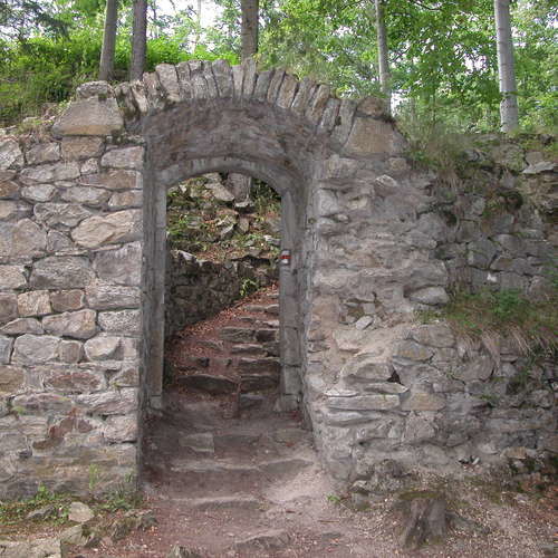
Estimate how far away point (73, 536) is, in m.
3.238
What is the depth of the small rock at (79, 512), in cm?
353.9
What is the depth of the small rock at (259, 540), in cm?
347.5
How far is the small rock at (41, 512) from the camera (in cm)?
353.9
